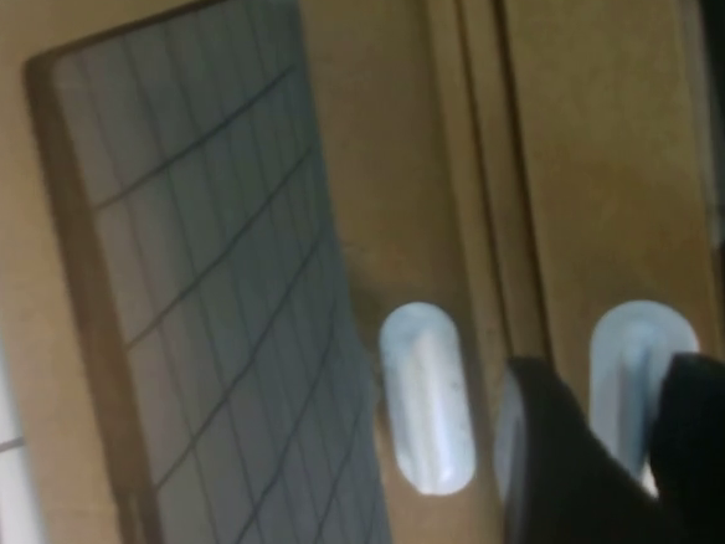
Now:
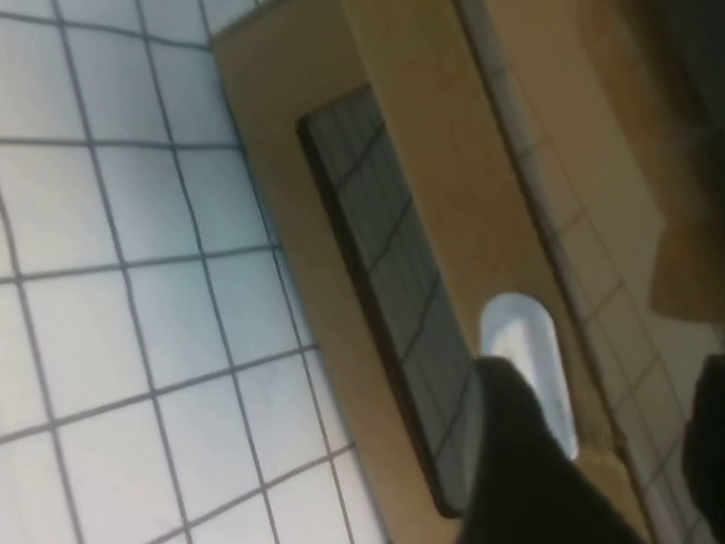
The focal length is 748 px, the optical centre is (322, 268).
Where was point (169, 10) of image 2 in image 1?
out of view
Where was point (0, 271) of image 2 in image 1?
out of view
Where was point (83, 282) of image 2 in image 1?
out of view
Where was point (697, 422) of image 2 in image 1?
on the gripper
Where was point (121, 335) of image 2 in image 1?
out of view
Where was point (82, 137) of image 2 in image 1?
out of view
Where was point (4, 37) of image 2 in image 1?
out of view
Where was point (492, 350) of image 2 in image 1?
moved
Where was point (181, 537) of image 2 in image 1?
out of view
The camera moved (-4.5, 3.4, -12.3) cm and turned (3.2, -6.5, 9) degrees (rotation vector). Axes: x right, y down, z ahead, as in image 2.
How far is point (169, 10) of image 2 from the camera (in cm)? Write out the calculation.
In image 1: out of view, so can't triangulate
Depth: about 33.3 cm
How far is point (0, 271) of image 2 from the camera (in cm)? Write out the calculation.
In image 1: out of view, so can't triangulate
Depth: about 24.0 cm
